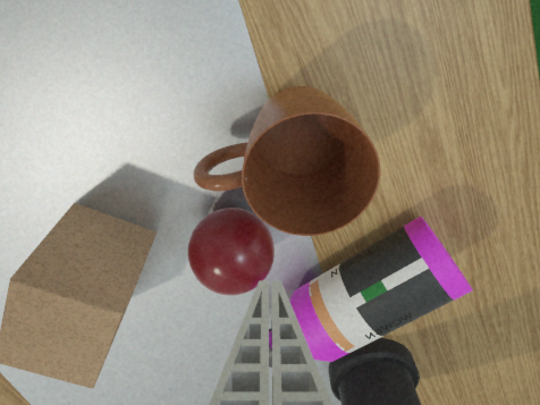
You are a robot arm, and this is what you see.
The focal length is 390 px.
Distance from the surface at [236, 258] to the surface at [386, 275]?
about 11.2 centimetres
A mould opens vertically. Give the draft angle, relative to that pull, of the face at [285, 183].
about 6 degrees
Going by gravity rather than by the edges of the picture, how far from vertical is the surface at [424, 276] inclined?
about 60 degrees
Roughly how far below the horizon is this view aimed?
about 60 degrees
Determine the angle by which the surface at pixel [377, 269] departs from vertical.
about 23 degrees
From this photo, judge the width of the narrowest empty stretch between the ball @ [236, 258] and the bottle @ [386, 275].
about 3.9 centimetres
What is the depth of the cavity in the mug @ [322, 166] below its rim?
about 7.2 centimetres
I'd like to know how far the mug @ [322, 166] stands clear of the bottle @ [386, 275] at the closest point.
about 7.0 centimetres
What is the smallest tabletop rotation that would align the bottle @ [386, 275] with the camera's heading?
about 53 degrees
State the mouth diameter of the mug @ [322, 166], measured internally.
about 7.6 centimetres
